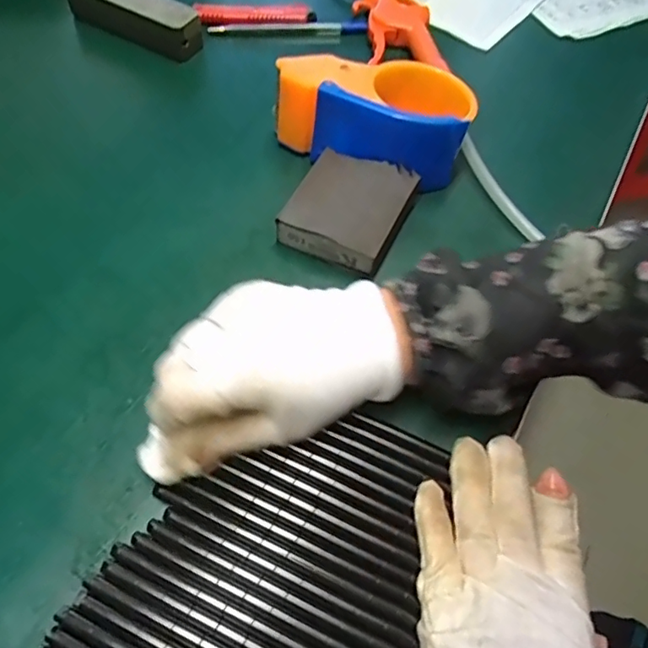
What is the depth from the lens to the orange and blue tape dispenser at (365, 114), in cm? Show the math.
Opposite edges: (276, 61), (476, 116)
Real size parallel to the image plane ≈ 15.0 cm
Size in pixels = √((476 − 276)² + (116 − 61)²) = 207 px
Focal length ≈ 550 px
Distance from the camera = focal length × real size ÷ size in pixels = 550 × 15.0 ÷ 207 = 39.9 cm
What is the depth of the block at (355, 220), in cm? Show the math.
Opposite edges: (296, 187), (401, 226)
Real size parallel to the image plane ≈ 7.5 cm
Size in pixels = √((401 − 296)² + (226 − 187)²) = 112 px
Distance from the camera = focal length × real size ÷ size in pixels = 550 × 7.5 ÷ 112 = 36.8 cm
